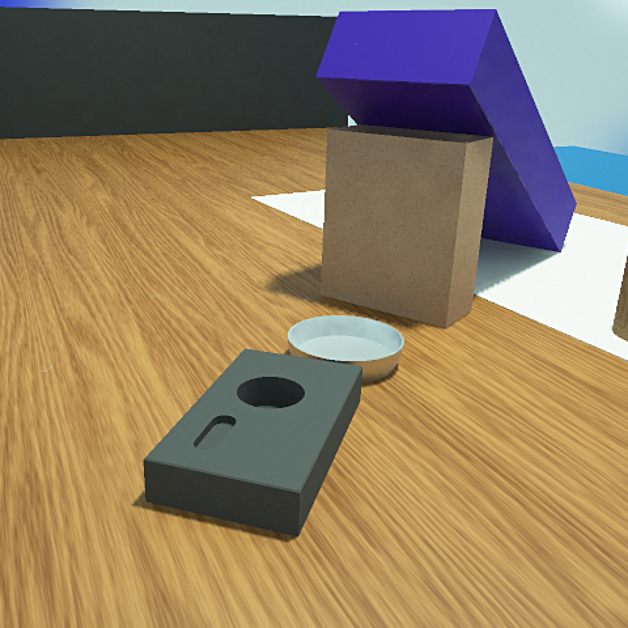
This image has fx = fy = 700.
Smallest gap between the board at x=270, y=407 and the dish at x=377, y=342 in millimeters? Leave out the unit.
9
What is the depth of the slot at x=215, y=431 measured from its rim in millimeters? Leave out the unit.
3
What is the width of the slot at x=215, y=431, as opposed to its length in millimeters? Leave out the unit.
9
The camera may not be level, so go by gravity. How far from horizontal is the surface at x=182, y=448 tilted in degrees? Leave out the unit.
0
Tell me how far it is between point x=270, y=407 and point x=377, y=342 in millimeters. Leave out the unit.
84
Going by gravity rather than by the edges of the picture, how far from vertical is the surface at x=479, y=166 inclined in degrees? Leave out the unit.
0
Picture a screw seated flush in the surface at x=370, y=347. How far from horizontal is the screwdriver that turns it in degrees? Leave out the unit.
88
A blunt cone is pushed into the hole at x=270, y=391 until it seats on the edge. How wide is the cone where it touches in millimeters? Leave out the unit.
26
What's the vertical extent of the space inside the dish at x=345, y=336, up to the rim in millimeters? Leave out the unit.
9
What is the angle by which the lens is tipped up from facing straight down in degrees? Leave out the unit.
69
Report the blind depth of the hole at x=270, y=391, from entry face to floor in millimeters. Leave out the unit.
13
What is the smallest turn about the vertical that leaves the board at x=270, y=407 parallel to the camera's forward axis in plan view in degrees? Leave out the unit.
15
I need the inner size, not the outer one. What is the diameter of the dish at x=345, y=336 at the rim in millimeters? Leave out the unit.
51
